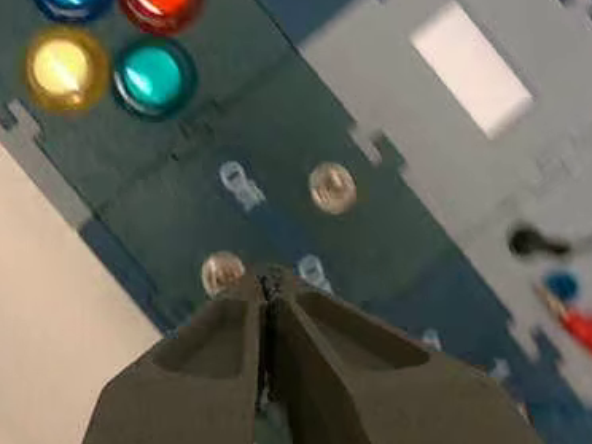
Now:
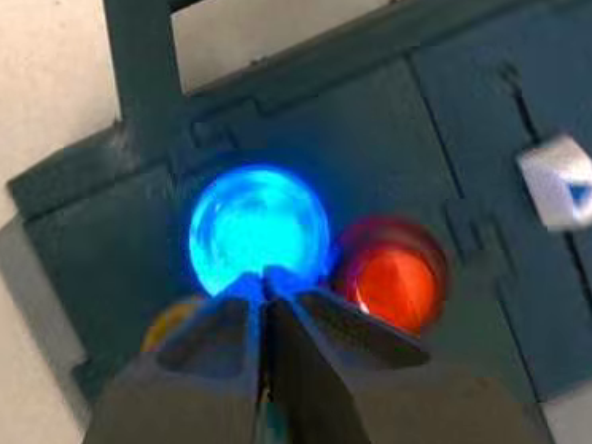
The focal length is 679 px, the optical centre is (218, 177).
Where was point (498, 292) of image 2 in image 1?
out of view
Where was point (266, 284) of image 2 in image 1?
on the gripper
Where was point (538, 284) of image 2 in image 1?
out of view
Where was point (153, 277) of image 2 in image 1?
[17, 25]
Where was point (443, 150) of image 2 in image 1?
out of view
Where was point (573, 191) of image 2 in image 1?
out of view
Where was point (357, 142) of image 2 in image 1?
out of view
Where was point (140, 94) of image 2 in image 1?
out of view
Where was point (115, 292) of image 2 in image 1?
out of view
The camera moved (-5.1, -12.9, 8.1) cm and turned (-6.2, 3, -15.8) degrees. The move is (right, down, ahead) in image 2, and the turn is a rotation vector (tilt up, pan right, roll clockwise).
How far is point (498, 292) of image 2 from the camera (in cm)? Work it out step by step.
In image 1: out of view, so can't triangulate
Depth ≈ 17.0 cm
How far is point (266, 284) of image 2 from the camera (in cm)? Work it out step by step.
In image 1: it moves with the camera, so can't triangulate
Depth ≈ 12.9 cm
